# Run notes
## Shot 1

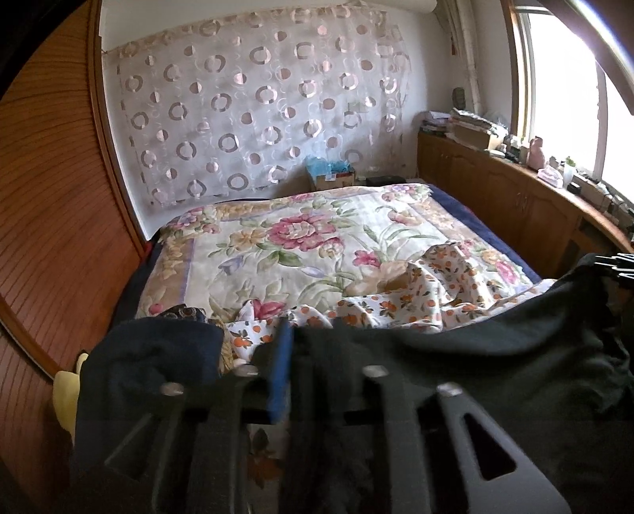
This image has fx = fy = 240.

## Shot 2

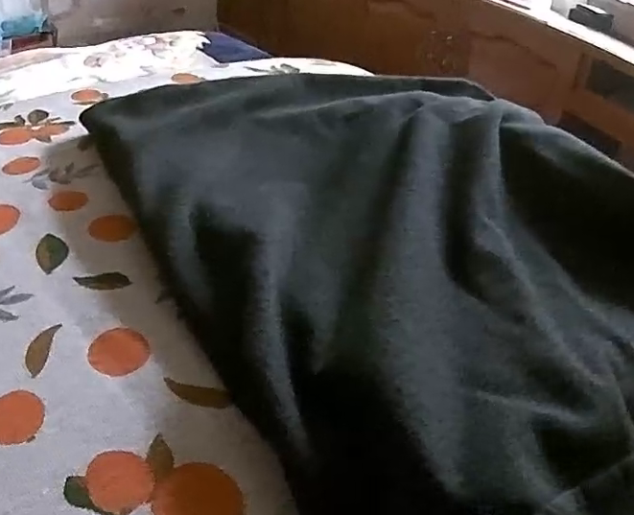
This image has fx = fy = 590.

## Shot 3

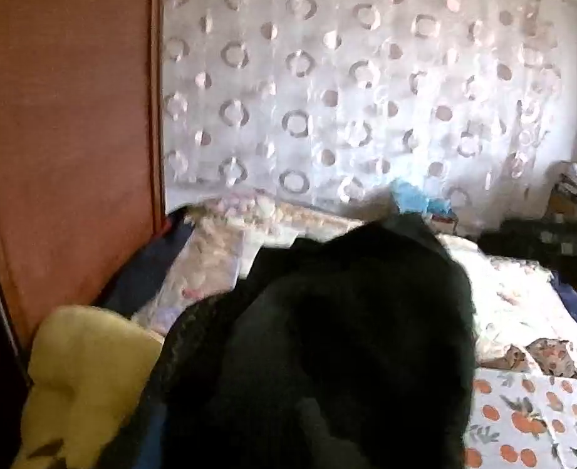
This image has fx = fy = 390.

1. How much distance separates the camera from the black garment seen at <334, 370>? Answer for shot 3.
17.2 centimeters
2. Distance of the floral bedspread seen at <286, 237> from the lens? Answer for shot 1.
89.3 centimeters
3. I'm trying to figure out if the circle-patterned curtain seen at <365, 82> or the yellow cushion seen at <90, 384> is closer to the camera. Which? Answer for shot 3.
the yellow cushion
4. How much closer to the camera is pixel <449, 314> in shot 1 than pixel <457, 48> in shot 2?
97.6 centimeters
